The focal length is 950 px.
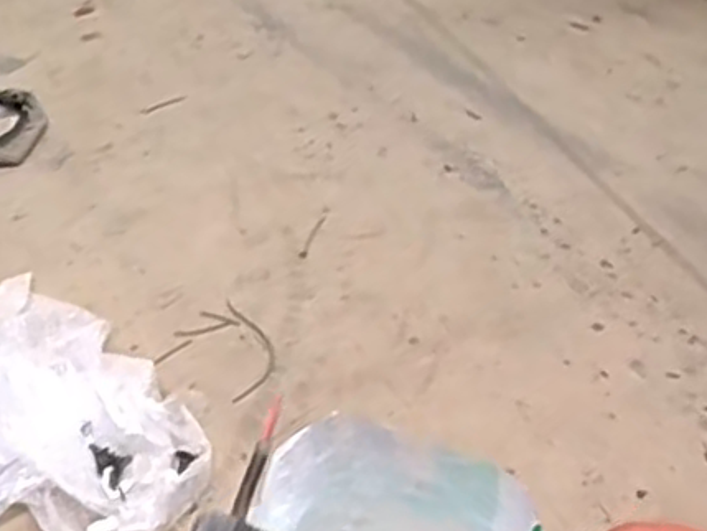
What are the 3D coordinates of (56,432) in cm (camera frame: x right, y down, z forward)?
(-35.7, 20.1, 113.5)

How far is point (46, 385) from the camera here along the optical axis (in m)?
1.187

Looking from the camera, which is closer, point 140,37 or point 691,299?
point 691,299

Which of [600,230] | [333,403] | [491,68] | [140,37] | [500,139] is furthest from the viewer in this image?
[140,37]

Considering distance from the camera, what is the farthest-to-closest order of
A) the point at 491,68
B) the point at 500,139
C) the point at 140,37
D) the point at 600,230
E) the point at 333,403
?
the point at 140,37 > the point at 491,68 > the point at 500,139 > the point at 600,230 > the point at 333,403

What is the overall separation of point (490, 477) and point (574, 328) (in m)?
0.515

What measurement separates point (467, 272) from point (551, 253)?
0.435ft

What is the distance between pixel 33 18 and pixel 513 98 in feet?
3.754

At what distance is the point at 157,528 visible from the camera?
40.51 inches

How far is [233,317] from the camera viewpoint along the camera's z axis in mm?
1326

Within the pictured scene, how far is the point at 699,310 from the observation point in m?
1.264

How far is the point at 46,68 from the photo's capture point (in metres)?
1.997

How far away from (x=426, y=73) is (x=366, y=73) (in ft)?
0.383

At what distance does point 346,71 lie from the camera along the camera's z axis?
1870 millimetres

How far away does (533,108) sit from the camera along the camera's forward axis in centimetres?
170.4

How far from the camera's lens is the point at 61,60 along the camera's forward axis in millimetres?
2012

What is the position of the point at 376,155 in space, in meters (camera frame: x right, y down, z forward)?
(0.039, -0.186, 1.610)

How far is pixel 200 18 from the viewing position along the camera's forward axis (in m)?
2.103

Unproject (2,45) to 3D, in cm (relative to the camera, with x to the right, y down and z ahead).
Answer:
(-78.4, -49.2, 209.8)

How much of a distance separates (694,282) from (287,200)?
2.074ft

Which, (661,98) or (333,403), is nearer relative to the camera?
(333,403)

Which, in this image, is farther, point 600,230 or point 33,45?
point 33,45

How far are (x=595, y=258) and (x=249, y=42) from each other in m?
0.962
